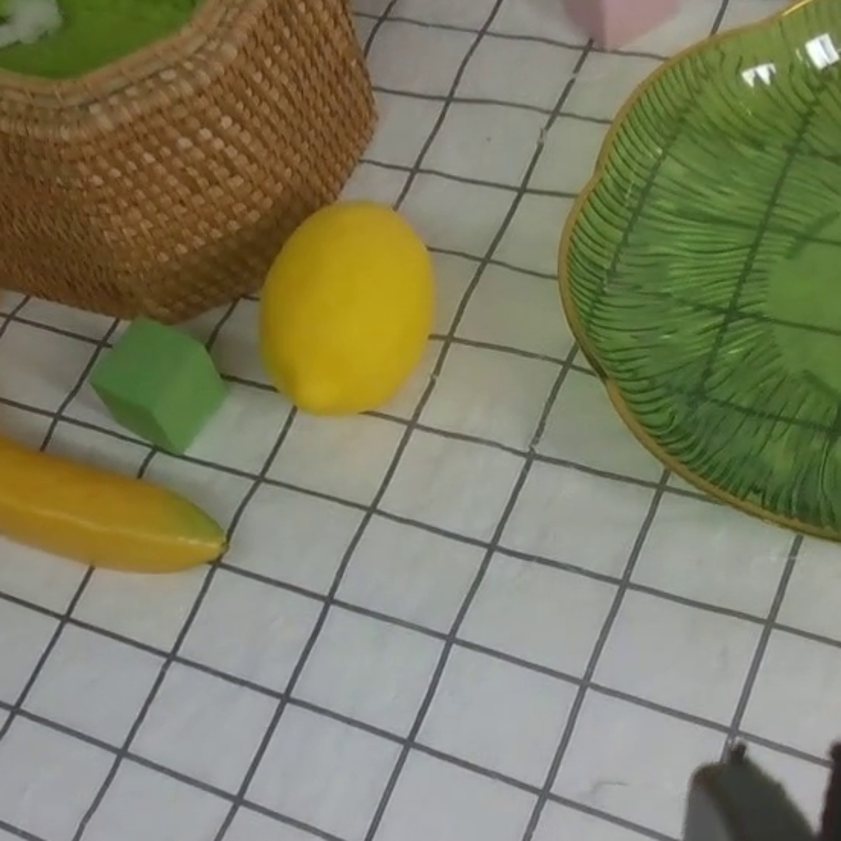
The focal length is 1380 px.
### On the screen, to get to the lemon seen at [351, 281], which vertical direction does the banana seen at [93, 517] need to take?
up

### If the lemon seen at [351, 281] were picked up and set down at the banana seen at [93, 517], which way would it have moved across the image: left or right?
left

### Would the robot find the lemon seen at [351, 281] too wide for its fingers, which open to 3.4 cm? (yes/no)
yes

